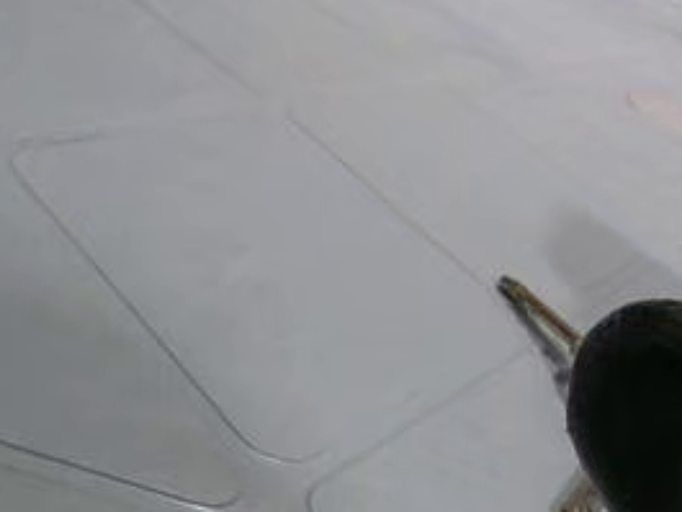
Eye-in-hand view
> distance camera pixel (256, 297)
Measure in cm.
24.4
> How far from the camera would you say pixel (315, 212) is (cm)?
29.3
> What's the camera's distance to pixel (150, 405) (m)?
0.195
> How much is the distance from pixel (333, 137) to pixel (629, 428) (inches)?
9.9
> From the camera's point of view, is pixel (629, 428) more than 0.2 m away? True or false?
false
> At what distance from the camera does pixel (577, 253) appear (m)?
0.343
